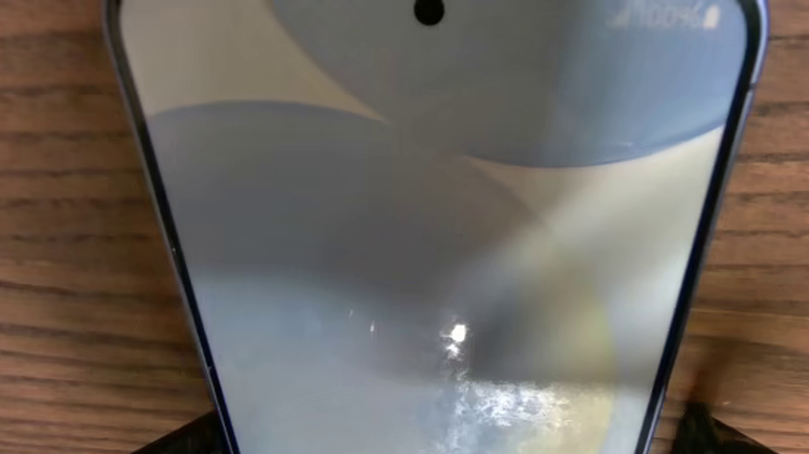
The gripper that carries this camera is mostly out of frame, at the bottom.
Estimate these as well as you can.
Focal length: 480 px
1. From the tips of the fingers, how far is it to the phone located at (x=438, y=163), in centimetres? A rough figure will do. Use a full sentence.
Right now, the phone located at (x=438, y=163) is 6cm from the gripper tips.
